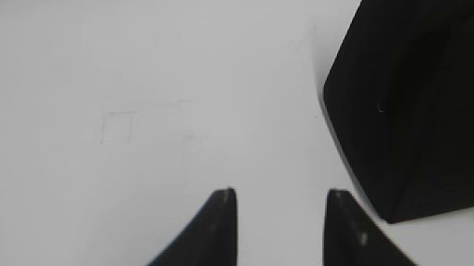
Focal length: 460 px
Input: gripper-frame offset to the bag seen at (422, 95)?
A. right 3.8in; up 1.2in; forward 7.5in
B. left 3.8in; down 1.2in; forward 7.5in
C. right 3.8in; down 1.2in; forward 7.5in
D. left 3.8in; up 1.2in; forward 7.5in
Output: C. right 3.8in; down 1.2in; forward 7.5in
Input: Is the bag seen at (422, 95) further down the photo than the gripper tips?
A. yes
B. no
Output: B. no
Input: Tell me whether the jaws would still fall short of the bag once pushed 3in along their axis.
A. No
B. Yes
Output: B. Yes
